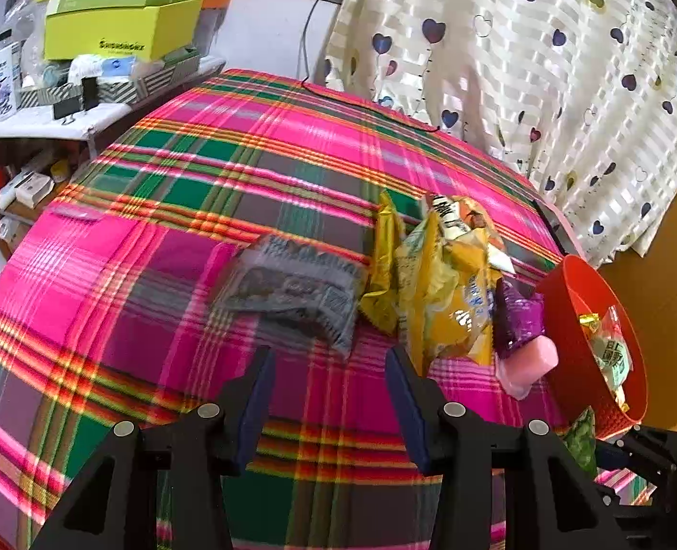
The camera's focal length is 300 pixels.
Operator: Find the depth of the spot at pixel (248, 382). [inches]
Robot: approximately 3.6 in
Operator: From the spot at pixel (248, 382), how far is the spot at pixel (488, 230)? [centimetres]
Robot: approximately 22.2 cm
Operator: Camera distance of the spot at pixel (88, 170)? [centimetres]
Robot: approximately 18.5 cm
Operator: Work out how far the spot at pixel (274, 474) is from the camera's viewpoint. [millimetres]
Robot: approximately 114 mm
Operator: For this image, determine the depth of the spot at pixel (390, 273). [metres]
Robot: approximately 0.187 m
